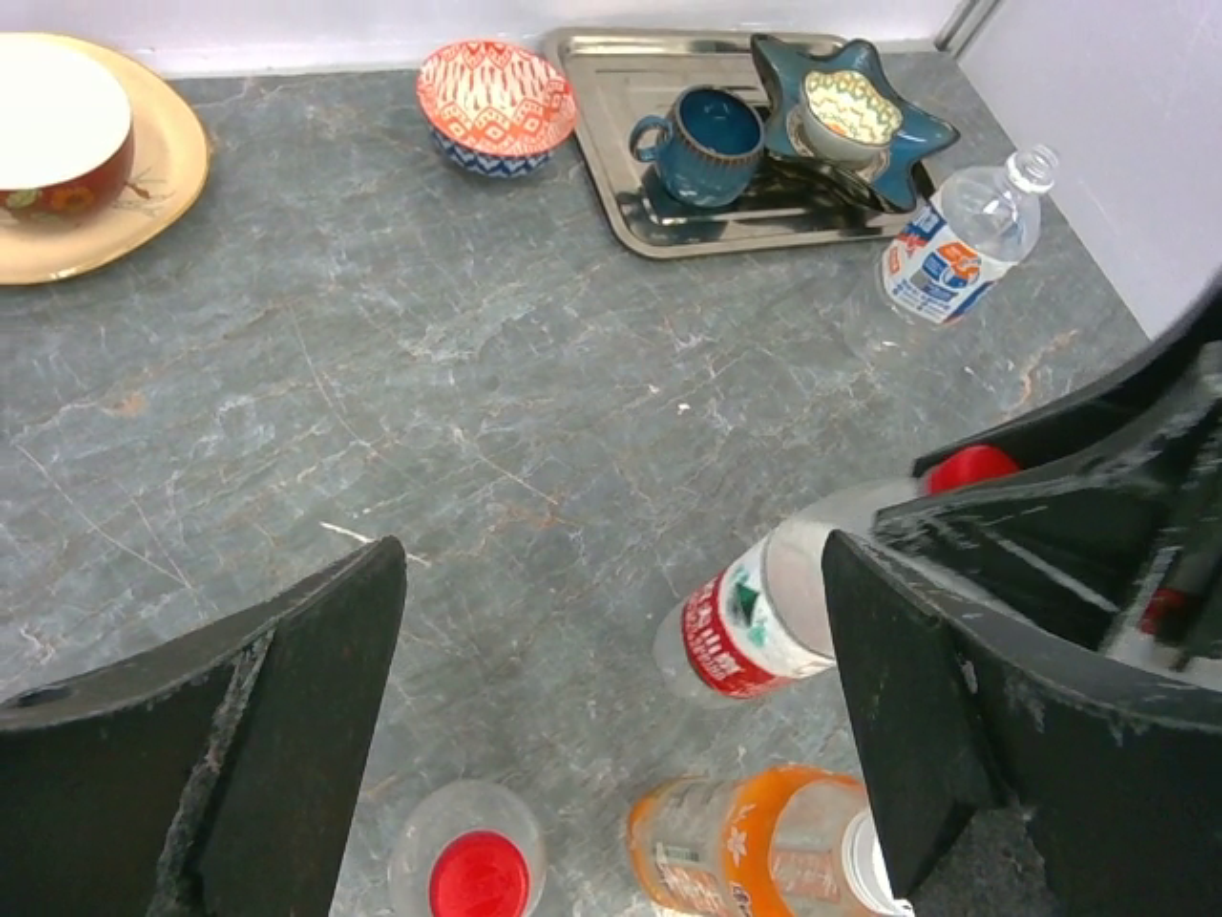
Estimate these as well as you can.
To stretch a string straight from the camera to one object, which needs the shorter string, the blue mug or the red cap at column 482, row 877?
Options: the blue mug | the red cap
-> the red cap
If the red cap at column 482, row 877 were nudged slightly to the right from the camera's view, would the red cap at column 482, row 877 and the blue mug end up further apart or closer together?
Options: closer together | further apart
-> closer together
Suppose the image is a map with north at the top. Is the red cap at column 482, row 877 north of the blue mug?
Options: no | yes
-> no
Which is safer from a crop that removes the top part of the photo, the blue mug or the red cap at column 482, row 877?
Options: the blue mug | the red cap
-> the red cap
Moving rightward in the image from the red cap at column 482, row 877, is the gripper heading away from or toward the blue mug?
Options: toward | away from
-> toward
